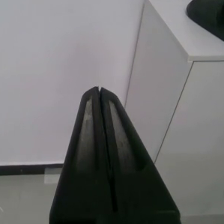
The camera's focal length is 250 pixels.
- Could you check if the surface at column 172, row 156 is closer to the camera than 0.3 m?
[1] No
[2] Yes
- [1]
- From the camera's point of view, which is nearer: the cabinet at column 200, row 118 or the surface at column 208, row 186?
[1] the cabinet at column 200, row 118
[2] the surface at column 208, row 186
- [1]
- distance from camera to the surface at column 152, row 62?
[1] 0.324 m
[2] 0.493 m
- [2]
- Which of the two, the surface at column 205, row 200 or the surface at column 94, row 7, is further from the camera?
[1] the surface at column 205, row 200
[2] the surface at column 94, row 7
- [1]
